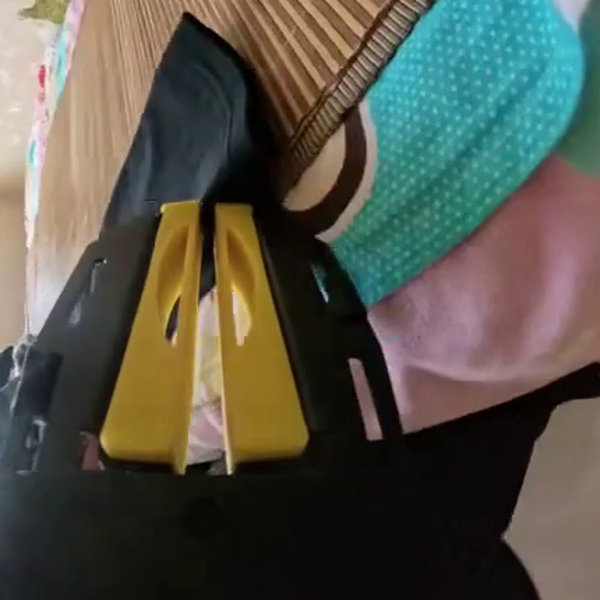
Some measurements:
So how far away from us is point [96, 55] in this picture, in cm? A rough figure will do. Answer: 43 cm from the camera.
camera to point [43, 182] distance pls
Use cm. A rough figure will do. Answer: I'd say 91 cm.
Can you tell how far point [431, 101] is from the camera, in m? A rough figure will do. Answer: 0.09 m, roughly.
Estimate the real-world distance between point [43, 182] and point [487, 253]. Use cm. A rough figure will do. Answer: Close to 116 cm.
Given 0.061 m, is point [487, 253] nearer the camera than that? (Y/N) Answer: N
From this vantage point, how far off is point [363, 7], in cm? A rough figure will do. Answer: Estimated at 10 cm.
